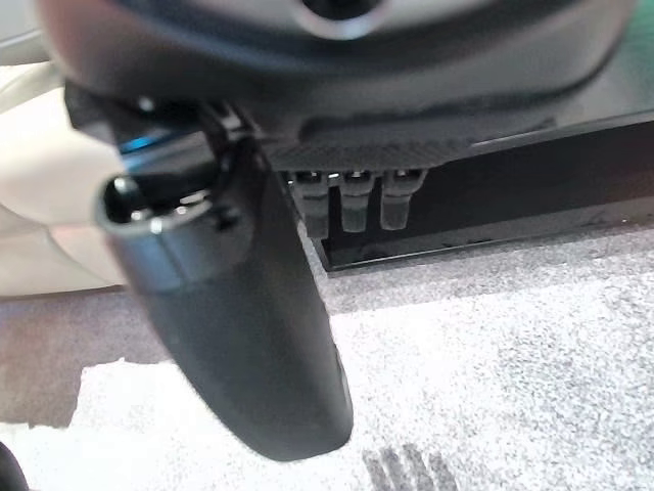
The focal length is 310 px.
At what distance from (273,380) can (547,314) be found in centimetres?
46.8

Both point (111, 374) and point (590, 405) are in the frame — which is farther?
point (111, 374)

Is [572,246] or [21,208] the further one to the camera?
[572,246]

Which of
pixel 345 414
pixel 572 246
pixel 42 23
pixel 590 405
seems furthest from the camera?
pixel 572 246

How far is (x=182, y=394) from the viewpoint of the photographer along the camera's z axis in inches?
18.68

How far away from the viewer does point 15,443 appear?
0.493 m

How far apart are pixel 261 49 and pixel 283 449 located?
8.4 centimetres

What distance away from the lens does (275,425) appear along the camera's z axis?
7.1 centimetres

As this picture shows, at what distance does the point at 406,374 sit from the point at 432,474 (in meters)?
0.109

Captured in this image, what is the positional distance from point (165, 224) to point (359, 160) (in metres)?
0.044

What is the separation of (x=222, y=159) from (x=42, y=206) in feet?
1.512

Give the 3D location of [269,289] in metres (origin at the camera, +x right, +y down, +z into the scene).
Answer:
(-0.010, 0.007, 0.057)

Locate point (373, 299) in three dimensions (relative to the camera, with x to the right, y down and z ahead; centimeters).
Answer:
(7.8, 7.2, 48.8)

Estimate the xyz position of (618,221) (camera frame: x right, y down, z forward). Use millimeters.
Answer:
(428, -46, 443)

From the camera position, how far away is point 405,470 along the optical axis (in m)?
0.350

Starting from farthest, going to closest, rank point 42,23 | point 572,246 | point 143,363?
point 143,363 → point 572,246 → point 42,23

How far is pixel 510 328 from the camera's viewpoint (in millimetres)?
412

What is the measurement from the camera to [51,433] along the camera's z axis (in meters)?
0.491

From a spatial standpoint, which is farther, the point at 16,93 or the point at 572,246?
the point at 572,246

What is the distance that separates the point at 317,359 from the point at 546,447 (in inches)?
15.76

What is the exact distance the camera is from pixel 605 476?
30.1 cm

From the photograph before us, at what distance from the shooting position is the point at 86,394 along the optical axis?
0.518 meters

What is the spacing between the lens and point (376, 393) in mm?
404
